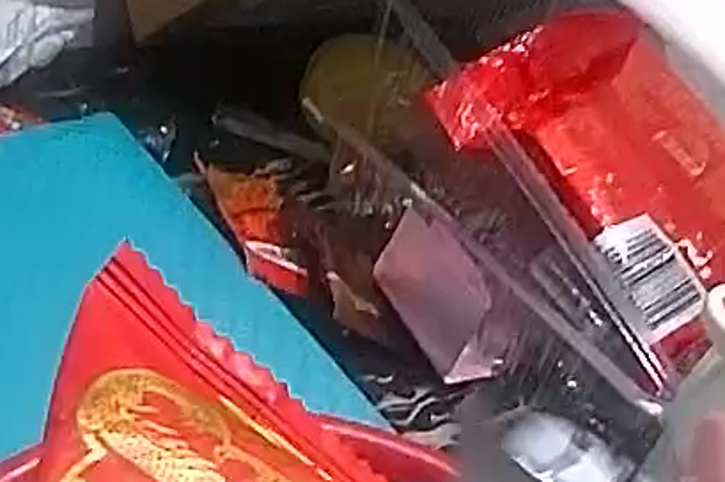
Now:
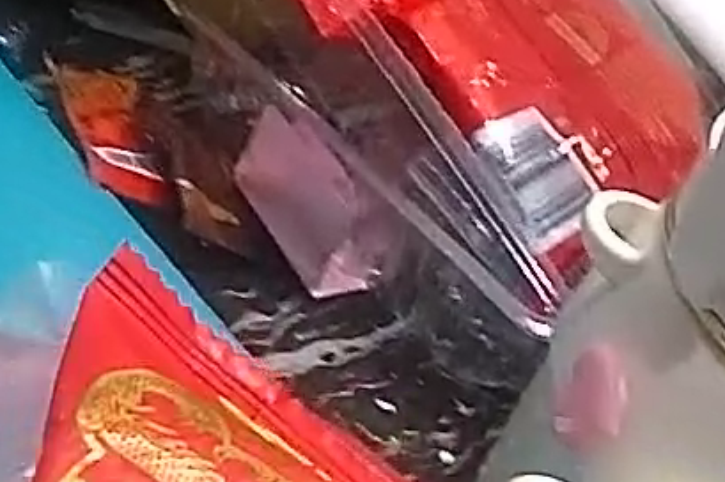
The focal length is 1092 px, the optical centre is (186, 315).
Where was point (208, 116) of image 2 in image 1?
[344, 217]
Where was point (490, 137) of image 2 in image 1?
[608, 240]
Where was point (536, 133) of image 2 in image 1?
[648, 238]
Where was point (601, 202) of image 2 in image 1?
[715, 295]
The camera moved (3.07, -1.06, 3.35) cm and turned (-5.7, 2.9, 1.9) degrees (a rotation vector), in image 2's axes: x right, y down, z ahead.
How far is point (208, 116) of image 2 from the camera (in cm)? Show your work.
Same point in image 1: (344, 217)
Lens distortion: small
Without the rotation = (344, 217) rotated by (5.7, -2.9, -1.9) degrees = (285, 103)
Parallax in x = 285 − 208 = 77 px
Pixels from centre = 285 − 186 = 99 px
Depth = (focal length × move right − pixels from centre × move ahead) / parallax = (1092 × 3.07 − 99 × 3.35) / 77 = (3352.44 − 331.65) / 77 = 3020.79 / 77 = 39.2 cm
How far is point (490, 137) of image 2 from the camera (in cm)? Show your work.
Same point in image 1: (608, 240)
Lens distortion: too large to triangulate
Depth ≈ 31.3 cm
